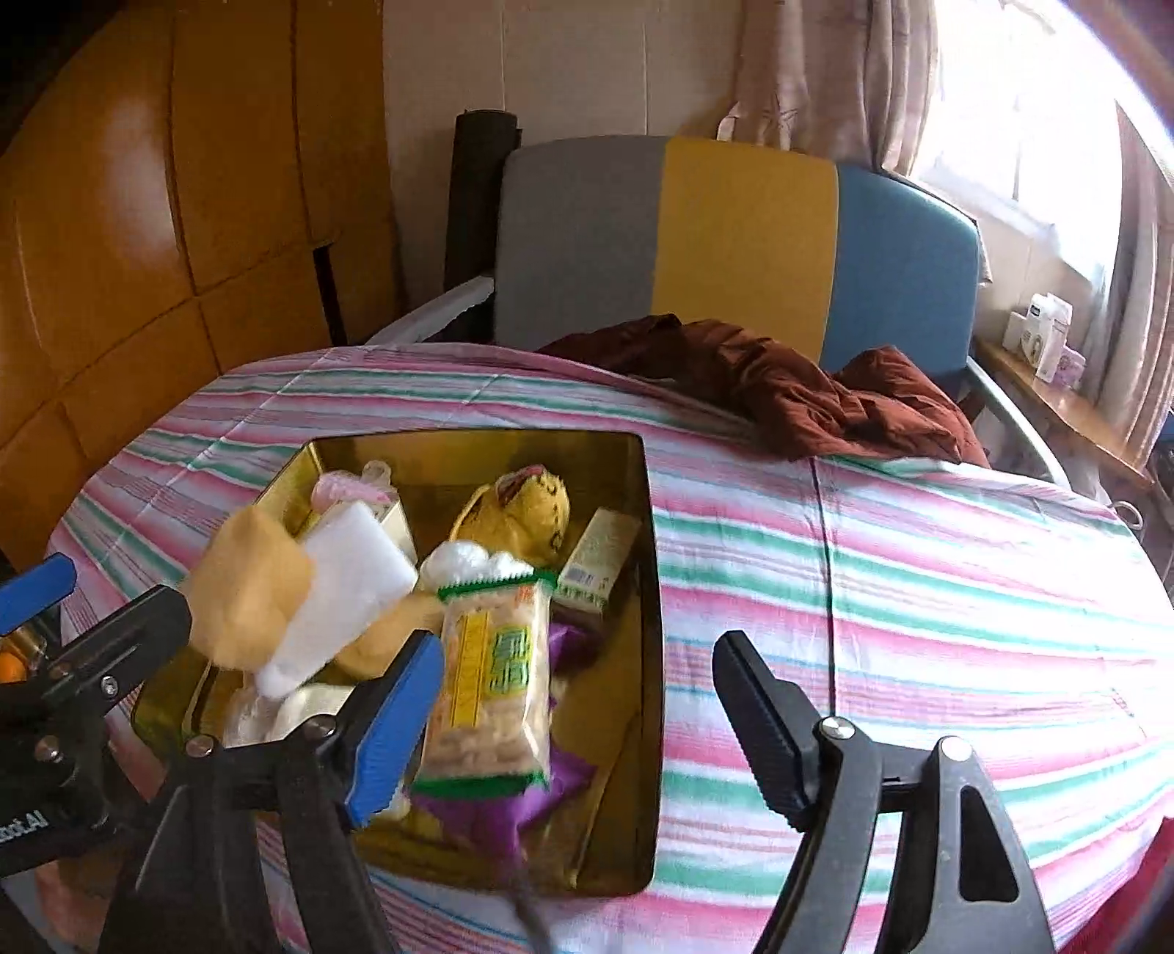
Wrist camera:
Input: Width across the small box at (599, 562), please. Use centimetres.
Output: ~3.0cm
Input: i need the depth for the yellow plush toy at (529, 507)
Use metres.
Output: ~0.261m
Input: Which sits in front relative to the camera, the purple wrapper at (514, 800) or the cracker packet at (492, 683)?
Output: the purple wrapper
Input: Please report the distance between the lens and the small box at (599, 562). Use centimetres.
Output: ~25.2cm
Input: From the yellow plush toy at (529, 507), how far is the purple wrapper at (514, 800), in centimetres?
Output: ~16.1cm
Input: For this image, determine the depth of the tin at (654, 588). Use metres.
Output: ~0.215m
